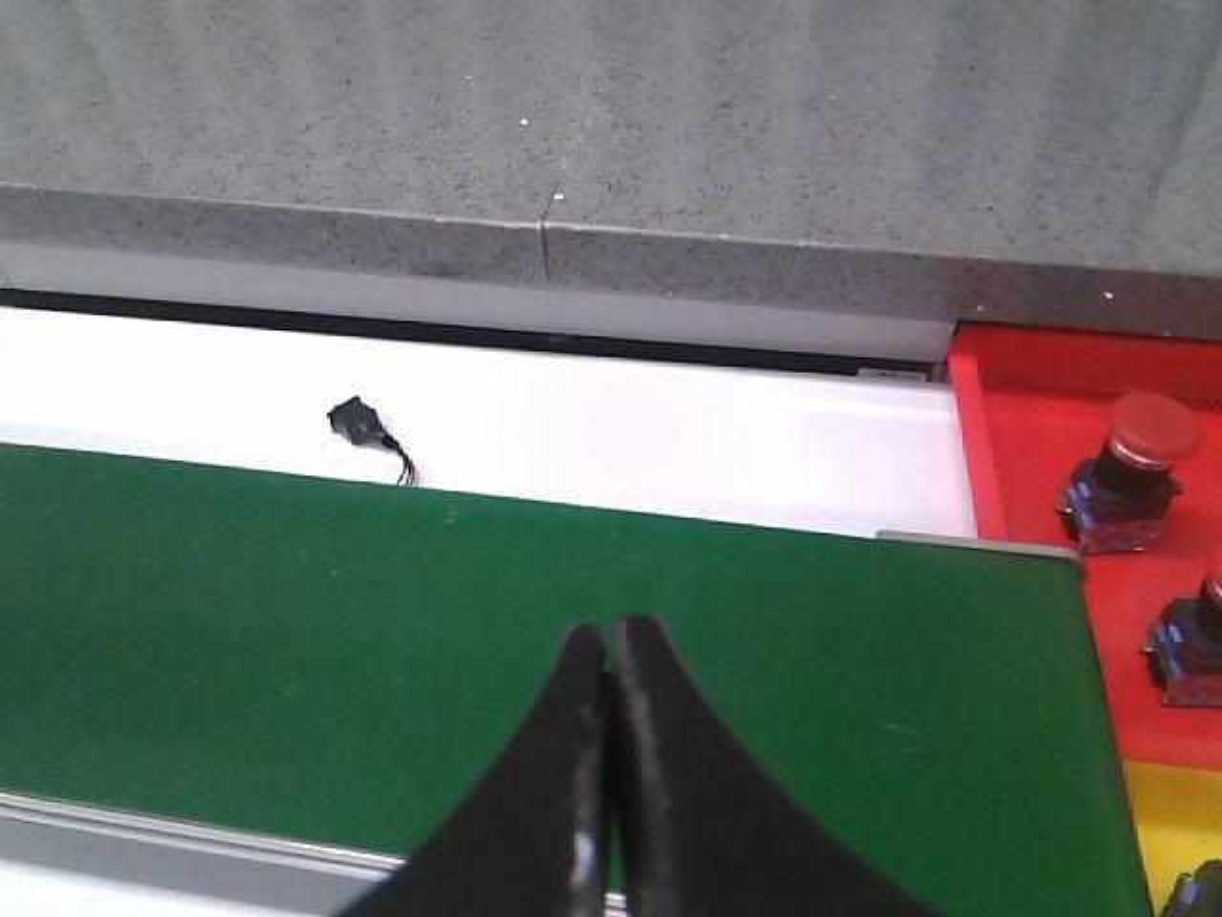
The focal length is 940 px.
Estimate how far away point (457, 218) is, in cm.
49.6
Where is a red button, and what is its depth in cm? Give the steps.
Pixel: (1152, 425)
Endpoints: (1110, 427), (1201, 427)
Size in the image = 1201 - 1110 = 91 px
Physical size ≈ 3.7 cm
Distance = focal length × physical size / size in the image = 940 × 3.7 / 91 = 38.2 cm
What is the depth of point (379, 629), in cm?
34.9
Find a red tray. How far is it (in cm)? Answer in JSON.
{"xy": [1033, 390], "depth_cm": 52.4}
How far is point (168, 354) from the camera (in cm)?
57.3
